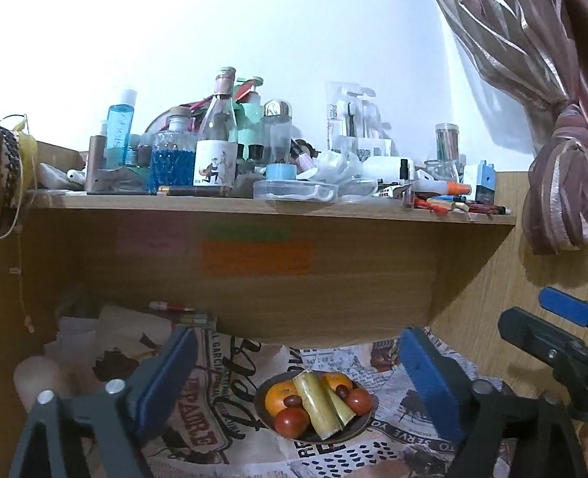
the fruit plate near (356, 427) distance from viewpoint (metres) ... 0.34
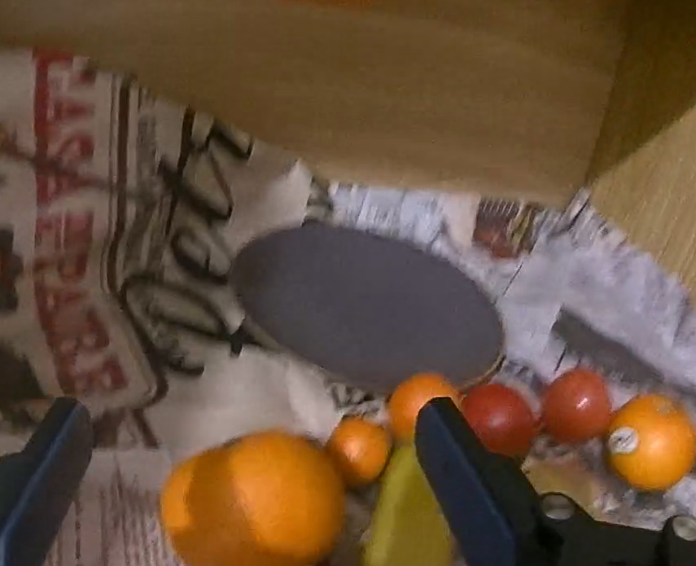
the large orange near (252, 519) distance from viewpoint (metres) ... 0.14
